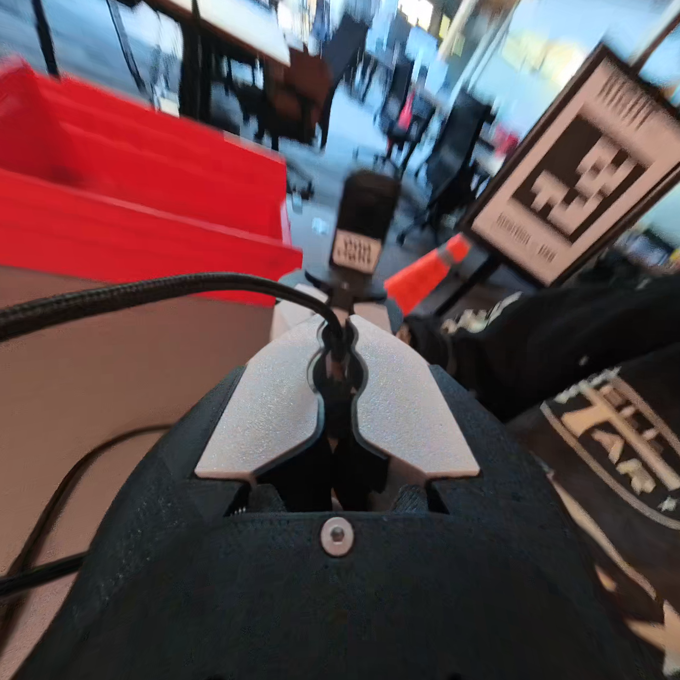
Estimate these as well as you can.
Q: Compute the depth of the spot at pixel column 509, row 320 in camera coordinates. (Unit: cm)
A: It's 36.8cm away.
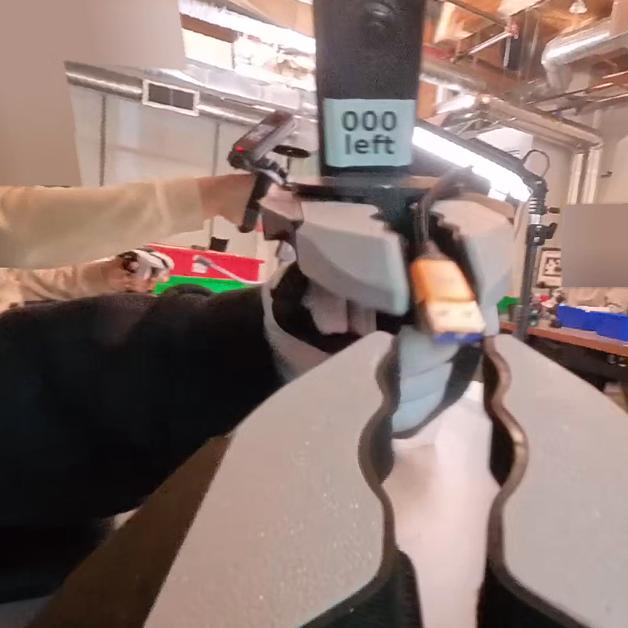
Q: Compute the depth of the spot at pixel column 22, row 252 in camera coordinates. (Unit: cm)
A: It's 85.4cm away.
